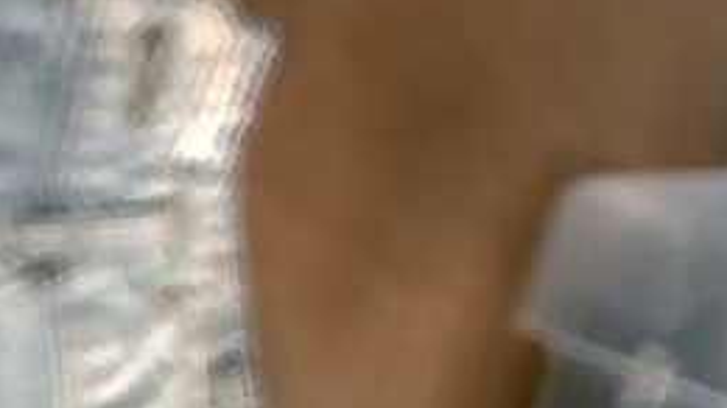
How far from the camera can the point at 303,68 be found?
1.056 feet

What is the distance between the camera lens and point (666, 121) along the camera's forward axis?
0.431m

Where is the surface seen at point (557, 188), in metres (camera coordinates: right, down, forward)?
(0.077, -0.007, 0.398)

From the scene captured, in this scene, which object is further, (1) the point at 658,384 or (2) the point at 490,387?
(2) the point at 490,387

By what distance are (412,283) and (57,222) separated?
0.515 ft

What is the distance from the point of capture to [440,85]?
0.358 metres

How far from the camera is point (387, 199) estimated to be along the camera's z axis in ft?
1.141

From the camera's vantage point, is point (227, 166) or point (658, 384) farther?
point (658, 384)

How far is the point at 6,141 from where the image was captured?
22.4 cm

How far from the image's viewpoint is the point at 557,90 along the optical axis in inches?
15.47

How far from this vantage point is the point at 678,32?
43.2cm

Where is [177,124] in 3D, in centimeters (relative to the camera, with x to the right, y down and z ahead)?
(-5.3, -2.3, 25.4)

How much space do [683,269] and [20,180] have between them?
9.18 inches

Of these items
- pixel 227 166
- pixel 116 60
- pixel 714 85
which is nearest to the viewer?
pixel 116 60

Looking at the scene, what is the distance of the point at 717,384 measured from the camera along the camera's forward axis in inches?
12.37

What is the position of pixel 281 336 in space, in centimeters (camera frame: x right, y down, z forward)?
(-3.0, 4.7, 32.5)

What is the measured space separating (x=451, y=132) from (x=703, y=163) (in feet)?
0.476

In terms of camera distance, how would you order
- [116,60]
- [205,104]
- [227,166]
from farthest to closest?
[227,166]
[205,104]
[116,60]

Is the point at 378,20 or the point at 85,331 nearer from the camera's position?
the point at 85,331

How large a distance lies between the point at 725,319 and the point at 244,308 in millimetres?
155

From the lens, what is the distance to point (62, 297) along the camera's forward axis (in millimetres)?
246

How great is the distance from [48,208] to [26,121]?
26mm

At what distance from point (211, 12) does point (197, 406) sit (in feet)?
0.396
